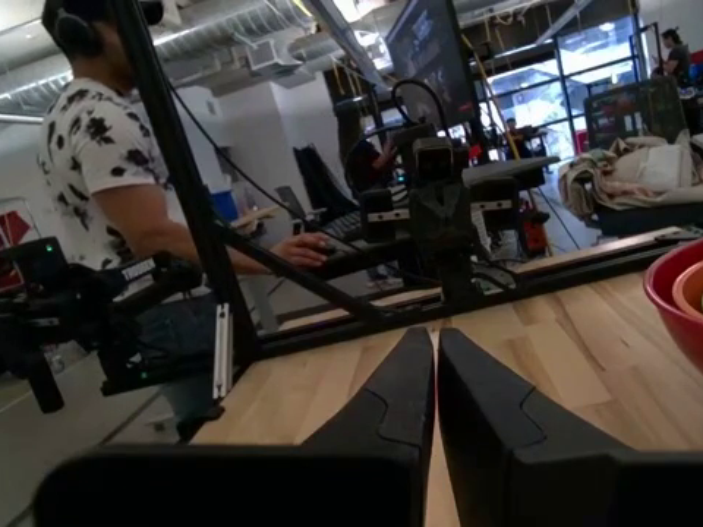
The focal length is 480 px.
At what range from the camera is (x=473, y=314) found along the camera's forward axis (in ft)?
2.295

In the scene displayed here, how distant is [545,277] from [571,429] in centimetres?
71.1

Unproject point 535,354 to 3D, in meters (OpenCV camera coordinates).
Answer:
(0.208, 0.104, 0.522)

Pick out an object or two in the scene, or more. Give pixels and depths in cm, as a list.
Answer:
- person (113, 191): 95.4 cm

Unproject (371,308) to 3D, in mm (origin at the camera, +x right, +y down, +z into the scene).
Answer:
(33, 70, 746)

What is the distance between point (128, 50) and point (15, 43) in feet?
11.348

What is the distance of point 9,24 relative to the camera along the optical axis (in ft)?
10.742

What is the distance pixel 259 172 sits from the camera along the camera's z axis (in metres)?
4.688

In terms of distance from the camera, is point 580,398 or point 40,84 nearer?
point 580,398

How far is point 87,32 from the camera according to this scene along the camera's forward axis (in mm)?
989

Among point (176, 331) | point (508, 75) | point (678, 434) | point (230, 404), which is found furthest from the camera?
point (508, 75)

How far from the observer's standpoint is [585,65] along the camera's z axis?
4.467 m

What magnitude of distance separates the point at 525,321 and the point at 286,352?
0.378 metres

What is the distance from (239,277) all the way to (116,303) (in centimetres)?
22.2

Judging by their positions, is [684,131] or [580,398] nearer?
[580,398]

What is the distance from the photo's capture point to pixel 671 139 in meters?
2.091

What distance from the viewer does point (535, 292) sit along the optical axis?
0.694 metres

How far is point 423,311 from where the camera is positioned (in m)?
0.725
